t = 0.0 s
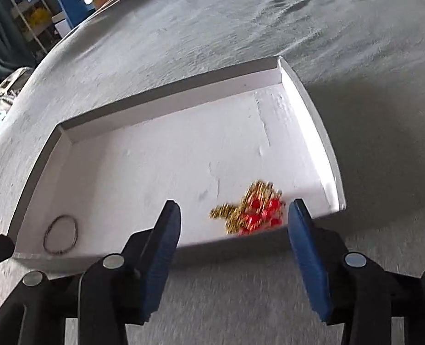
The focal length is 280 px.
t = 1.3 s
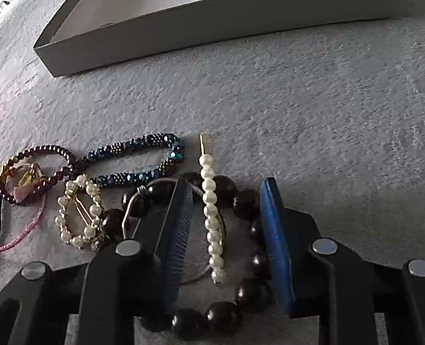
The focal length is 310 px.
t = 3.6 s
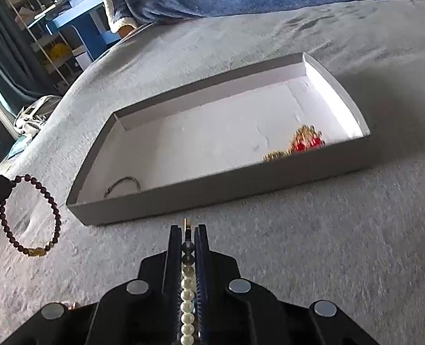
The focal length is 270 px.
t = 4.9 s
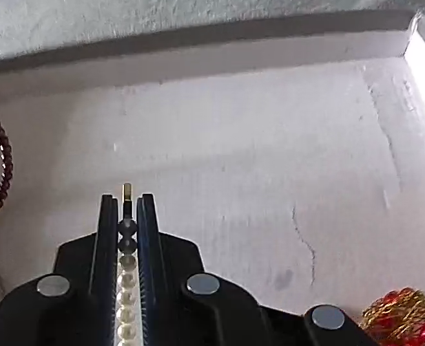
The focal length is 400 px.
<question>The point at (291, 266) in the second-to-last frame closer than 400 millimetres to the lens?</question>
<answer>Yes.</answer>
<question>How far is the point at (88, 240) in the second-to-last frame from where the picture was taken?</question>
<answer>255 millimetres.</answer>
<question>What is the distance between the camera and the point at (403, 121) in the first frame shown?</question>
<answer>215 millimetres.</answer>
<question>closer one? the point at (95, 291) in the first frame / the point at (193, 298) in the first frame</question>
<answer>The point at (95, 291) in the first frame.</answer>
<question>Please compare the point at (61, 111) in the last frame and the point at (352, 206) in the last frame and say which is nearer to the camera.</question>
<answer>The point at (352, 206) in the last frame.</answer>
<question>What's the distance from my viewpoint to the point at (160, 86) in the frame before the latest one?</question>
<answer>488 millimetres.</answer>
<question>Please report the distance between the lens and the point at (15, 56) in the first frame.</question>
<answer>1528 millimetres.</answer>
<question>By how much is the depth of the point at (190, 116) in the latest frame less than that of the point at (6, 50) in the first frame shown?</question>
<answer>1234 millimetres.</answer>
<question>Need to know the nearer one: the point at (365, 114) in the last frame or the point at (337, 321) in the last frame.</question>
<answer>The point at (337, 321) in the last frame.</answer>
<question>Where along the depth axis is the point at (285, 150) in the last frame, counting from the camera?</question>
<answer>201 millimetres.</answer>
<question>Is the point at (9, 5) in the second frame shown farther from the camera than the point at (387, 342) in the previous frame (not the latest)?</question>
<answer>Yes.</answer>
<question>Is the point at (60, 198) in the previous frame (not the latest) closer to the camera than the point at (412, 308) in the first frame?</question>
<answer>No.</answer>
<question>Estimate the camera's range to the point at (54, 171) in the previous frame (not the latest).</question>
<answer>385 millimetres.</answer>
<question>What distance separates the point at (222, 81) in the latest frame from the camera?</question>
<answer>229 millimetres.</answer>
